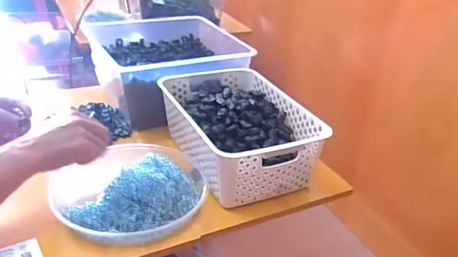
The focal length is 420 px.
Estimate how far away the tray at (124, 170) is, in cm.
66.3
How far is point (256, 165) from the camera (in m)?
0.73
